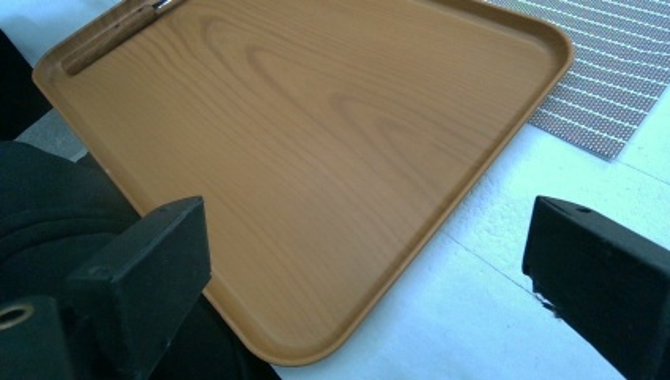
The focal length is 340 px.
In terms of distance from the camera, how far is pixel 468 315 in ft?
0.533

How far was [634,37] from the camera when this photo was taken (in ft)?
0.735

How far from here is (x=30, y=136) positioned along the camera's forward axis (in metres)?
1.225

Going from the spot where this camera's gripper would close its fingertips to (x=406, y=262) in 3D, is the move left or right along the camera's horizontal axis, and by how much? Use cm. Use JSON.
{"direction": "right", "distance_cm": 2.7}

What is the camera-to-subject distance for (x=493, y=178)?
194 millimetres

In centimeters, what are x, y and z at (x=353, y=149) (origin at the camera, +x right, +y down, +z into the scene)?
(1.2, -2.5, 21.6)

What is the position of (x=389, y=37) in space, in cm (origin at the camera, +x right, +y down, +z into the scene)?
(4.2, -11.5, 26.0)

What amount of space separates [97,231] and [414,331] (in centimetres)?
19.0

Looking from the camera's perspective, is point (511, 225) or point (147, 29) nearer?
point (511, 225)

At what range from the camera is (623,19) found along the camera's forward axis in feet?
0.763

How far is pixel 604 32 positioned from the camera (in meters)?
0.230

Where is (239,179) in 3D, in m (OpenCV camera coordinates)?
(-0.061, -0.006, 0.221)

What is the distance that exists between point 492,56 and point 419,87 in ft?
0.181

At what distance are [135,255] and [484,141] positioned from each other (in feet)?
0.627

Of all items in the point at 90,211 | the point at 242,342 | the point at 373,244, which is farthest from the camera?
the point at 90,211

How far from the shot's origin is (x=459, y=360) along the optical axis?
154mm

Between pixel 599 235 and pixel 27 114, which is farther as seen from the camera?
pixel 27 114

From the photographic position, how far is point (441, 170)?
198 millimetres

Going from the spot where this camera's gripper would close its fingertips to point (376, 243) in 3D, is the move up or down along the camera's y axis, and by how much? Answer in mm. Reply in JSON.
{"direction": "down", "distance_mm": 22}

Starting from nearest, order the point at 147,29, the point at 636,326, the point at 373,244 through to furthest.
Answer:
the point at 636,326 → the point at 373,244 → the point at 147,29

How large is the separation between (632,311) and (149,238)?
9.6cm

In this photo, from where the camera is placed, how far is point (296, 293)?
0.584 feet

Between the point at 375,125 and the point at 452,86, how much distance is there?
0.192 ft

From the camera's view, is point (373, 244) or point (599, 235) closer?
point (599, 235)

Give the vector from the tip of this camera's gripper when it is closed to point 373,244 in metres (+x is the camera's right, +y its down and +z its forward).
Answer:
(0.012, 0.023, 0.071)

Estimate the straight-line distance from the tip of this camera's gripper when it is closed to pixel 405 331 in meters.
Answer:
0.084

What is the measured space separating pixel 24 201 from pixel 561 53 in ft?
1.134
